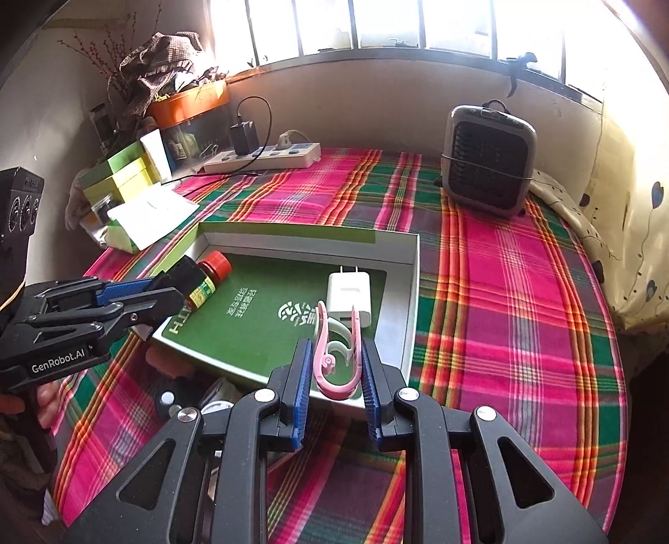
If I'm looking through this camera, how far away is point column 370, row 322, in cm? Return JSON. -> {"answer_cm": 18.7}
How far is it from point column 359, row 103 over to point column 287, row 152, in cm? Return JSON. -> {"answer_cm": 19.9}
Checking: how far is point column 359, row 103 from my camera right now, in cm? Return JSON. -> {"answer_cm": 45.2}
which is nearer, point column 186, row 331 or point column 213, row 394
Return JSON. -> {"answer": "point column 213, row 394"}
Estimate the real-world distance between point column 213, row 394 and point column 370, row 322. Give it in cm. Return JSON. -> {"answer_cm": 12.1}
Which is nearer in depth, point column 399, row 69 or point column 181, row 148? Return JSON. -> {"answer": "point column 399, row 69"}
